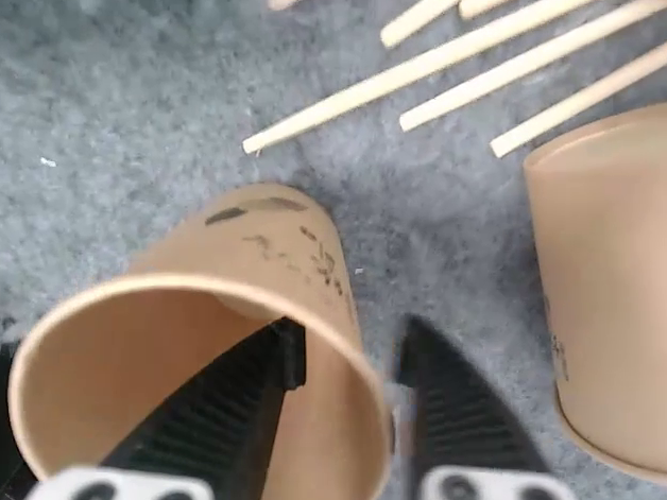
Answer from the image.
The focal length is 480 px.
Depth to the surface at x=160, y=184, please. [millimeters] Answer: Relative to the camera, the surface at x=160, y=184 sits at a depth of 162mm.
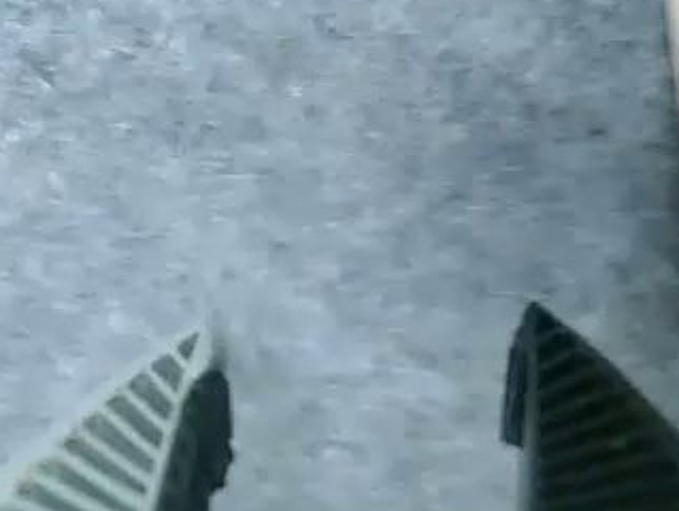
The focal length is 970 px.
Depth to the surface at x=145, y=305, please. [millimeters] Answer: Relative to the camera, the surface at x=145, y=305 sits at a depth of 181mm.
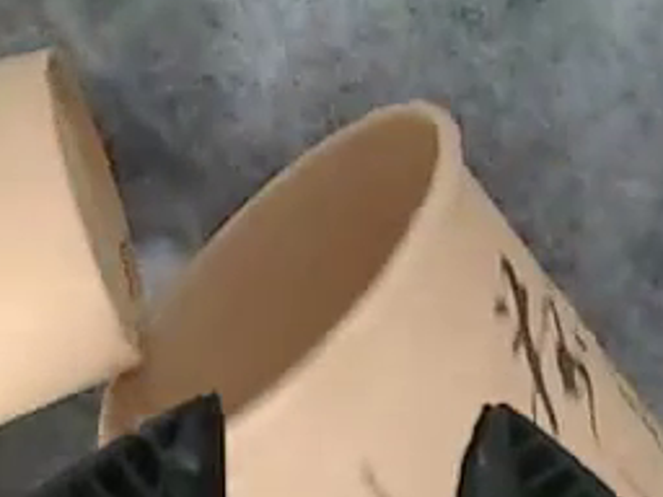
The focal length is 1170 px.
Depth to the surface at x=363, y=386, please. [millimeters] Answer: Relative to the camera, the surface at x=363, y=386 sits at a depth of 148mm.
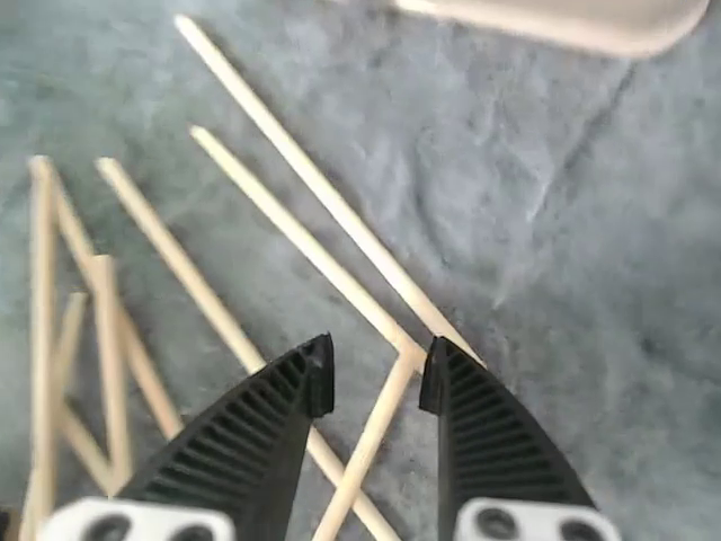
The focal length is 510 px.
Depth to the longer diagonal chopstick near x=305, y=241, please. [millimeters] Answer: Relative to the camera, the longer diagonal chopstick near x=305, y=241 sits at a depth of 162mm.
